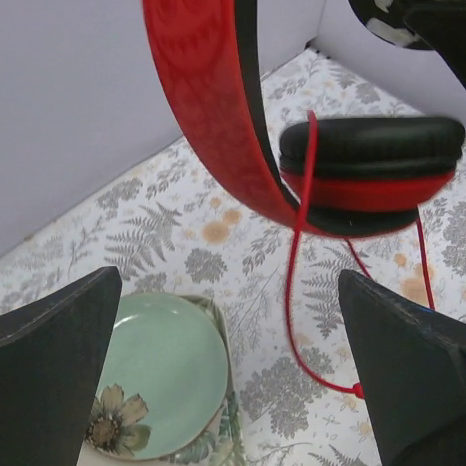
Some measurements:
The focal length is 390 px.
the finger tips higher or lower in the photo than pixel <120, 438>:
higher
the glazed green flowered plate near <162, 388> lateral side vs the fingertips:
left
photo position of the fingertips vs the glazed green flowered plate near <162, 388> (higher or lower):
higher
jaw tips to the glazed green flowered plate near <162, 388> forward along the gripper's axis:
7.3 centimetres
